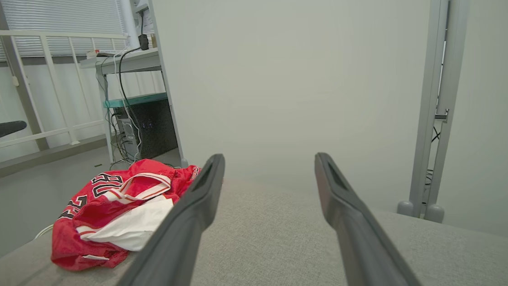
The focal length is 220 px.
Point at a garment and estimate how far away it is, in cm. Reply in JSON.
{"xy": [108, 213], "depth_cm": 31.3}
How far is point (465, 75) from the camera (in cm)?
47.6
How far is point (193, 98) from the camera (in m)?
0.94
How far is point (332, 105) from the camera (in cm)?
64.2
